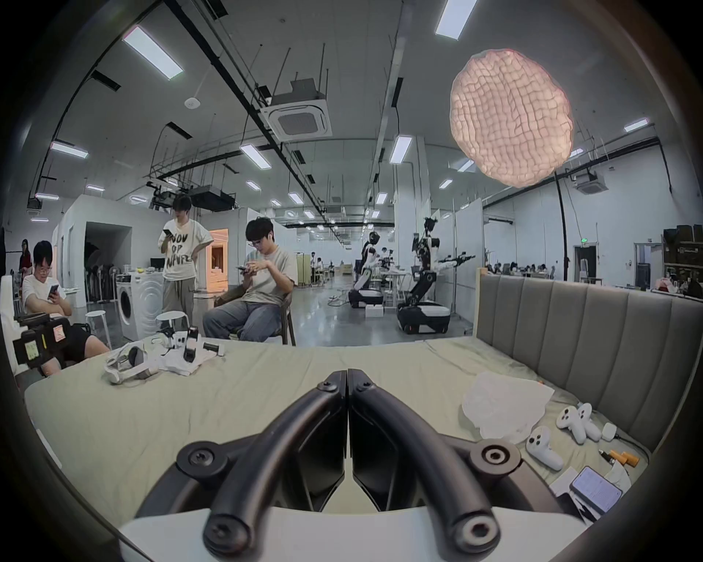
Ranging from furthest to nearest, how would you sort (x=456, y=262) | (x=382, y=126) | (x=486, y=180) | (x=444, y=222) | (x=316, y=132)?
(x=486, y=180), (x=382, y=126), (x=444, y=222), (x=316, y=132), (x=456, y=262)

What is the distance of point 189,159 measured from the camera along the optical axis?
15.936 feet

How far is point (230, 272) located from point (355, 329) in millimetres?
5889

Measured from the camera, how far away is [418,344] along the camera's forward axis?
39.65 inches

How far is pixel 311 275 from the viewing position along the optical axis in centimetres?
733.3

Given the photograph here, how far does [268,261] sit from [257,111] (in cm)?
323.2

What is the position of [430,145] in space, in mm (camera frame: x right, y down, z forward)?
(2588, -4506, 5621)

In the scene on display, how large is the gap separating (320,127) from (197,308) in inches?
182.37

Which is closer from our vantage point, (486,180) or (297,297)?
(297,297)

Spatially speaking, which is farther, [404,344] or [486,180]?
[486,180]

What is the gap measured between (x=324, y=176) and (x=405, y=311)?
6.804m

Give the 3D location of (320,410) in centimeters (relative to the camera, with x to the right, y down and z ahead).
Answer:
(-1.1, 4.6, 6.5)

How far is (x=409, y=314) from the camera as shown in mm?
2539

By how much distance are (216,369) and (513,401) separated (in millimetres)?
1002

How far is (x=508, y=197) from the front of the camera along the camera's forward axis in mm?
5926

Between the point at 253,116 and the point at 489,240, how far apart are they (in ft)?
30.415

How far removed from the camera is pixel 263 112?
2.318m

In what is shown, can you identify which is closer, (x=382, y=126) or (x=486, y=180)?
(x=382, y=126)

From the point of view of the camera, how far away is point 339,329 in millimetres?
2936

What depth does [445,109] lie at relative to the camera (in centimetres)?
364.1

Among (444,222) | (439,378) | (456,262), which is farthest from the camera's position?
(444,222)

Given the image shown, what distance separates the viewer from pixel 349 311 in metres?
3.995

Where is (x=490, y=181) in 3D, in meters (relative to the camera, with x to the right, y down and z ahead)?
(5.234, -3.790, 6.131)
